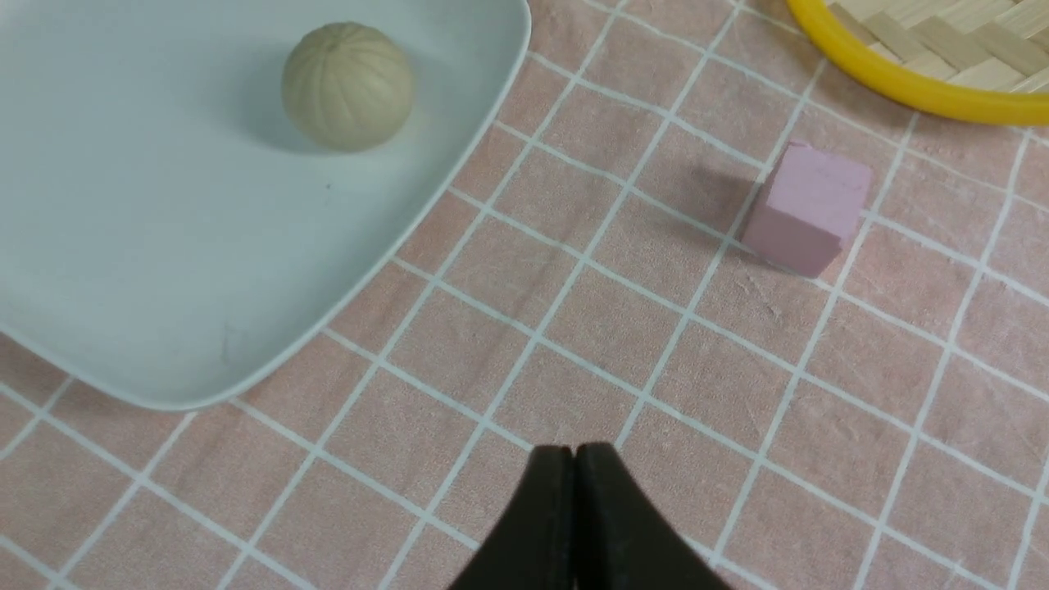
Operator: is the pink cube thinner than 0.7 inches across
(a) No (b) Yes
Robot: (a)
